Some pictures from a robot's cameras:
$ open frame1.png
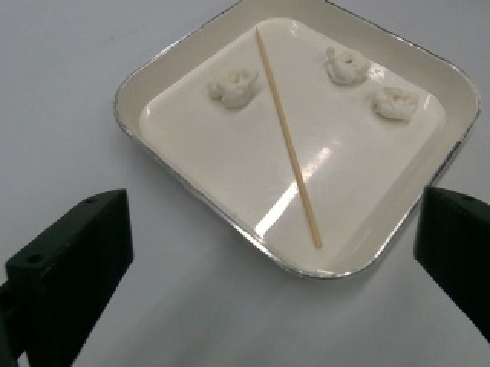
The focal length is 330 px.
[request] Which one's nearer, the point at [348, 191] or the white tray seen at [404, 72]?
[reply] The closer one is the point at [348, 191].
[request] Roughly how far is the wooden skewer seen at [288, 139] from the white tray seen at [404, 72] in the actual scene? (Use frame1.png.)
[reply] I get 3.4 inches.
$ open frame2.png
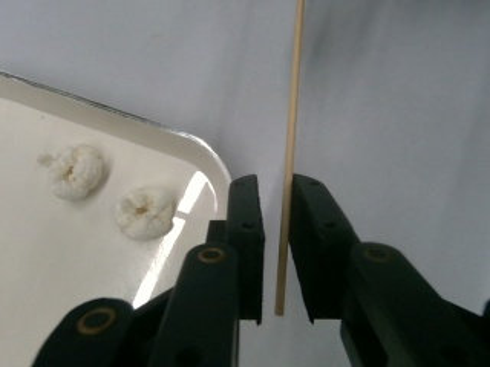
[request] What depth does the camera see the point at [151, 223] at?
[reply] Looks like 5.3 inches.
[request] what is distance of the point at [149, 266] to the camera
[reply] It's about 5.5 inches away.
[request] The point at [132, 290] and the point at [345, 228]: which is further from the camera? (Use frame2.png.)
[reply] That's the point at [132, 290].
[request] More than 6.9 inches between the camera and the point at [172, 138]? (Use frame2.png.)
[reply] no
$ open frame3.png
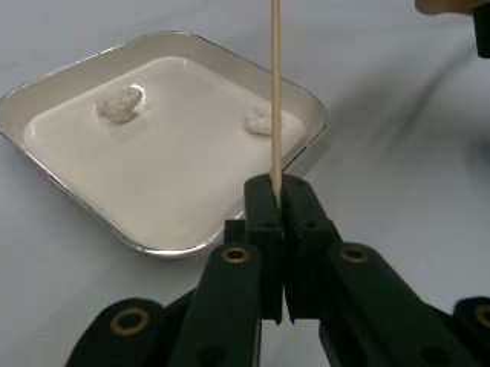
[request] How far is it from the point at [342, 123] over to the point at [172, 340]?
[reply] My estimate is 8.1 inches.
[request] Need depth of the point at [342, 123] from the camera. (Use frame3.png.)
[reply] Depth: 9.3 inches.
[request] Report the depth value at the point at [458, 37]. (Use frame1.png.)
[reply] Somewhere near 8.9 inches.
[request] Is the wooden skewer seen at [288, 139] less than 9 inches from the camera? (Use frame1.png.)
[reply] yes
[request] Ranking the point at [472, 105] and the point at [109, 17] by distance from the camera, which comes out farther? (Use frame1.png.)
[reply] That's the point at [109, 17].
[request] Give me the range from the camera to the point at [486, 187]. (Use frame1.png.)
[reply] It's roughly 6.6 inches from the lens.
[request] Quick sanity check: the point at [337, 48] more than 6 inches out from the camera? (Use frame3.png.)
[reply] yes
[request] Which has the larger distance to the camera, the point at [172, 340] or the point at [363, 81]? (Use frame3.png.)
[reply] The point at [363, 81] is deeper.
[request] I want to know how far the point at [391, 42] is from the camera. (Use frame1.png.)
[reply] That's 7.7 inches.
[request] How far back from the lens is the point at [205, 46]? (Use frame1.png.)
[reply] I'd say 7.9 inches.
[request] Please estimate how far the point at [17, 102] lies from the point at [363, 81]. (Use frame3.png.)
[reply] approx 9.8 inches
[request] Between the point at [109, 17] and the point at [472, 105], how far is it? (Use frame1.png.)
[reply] roughly 9.1 inches
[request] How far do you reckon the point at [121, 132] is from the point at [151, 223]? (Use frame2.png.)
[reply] About 1.7 inches apart.
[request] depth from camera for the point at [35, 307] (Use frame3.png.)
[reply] Estimated at 5.2 inches.
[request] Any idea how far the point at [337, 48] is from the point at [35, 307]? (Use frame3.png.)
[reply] They're about 11.9 inches apart.
